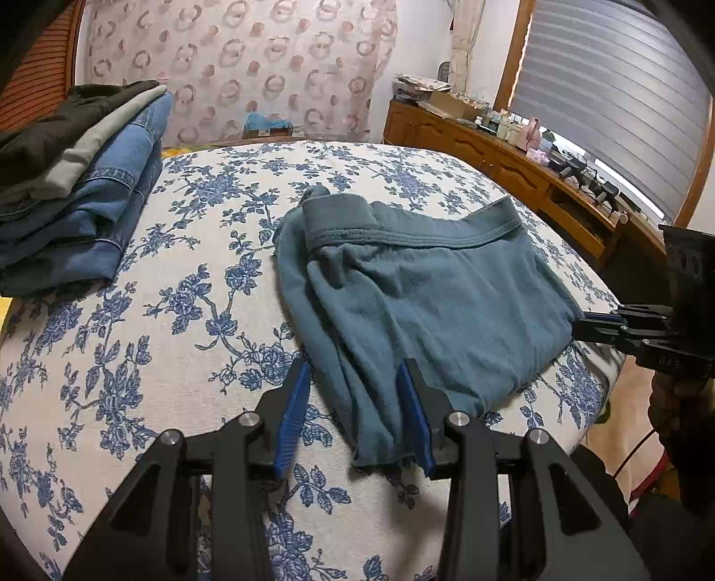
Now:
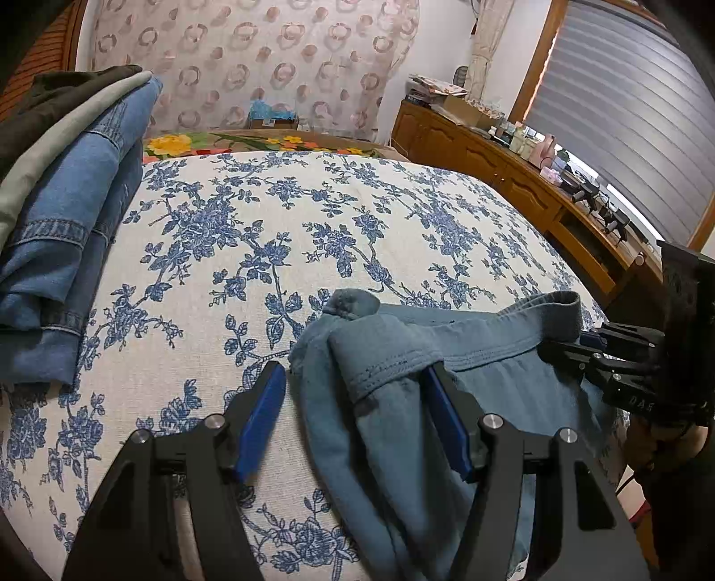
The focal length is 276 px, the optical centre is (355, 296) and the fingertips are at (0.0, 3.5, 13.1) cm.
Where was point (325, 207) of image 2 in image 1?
[306, 173]
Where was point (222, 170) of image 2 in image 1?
[226, 158]
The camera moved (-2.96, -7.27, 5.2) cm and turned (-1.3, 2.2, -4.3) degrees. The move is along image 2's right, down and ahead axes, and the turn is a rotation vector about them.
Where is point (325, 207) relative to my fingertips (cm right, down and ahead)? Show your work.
Match in image 1: (306, 173)
Lens distortion: too large to triangulate
Depth: about 22.7 cm
Right of the camera: about -2.6 cm
Down from the camera: about -7.7 cm
From the fingertips = (right, down, depth) - fingertips = (-2.6, -7.7, 22.7) - (0.0, 3.5, 13.1) = (-2.6, -11.2, 9.6) cm
Between the fingers? no
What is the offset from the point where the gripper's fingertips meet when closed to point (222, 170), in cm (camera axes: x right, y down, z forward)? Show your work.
Match in image 1: (226, 158)
Lens distortion: too large to triangulate
Depth: about 23.4 cm
Right of the camera: about -13.5 cm
Down from the camera: about -12.8 cm
From the fingertips = (right, down, depth) - fingertips = (-13.5, -12.8, 23.4) - (0.0, 3.5, 13.1) = (-13.5, -16.3, 10.3) cm
Between the fingers? no
